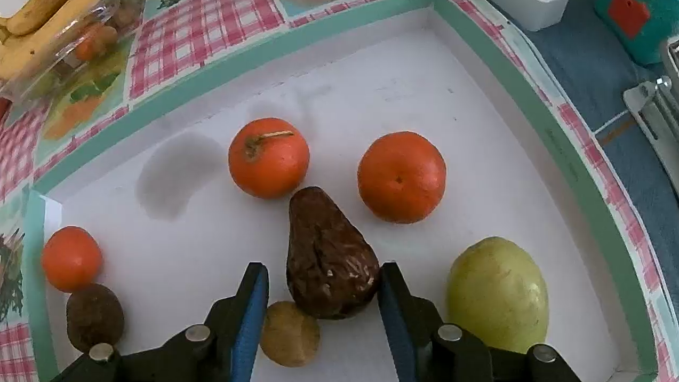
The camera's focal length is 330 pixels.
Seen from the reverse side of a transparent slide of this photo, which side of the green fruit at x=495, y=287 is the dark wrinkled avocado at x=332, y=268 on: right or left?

right

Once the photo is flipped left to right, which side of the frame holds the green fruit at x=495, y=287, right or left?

left

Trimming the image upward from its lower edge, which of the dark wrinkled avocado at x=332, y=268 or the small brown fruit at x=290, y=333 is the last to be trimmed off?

the dark wrinkled avocado

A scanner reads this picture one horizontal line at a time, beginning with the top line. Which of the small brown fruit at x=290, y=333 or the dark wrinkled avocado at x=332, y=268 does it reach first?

the dark wrinkled avocado

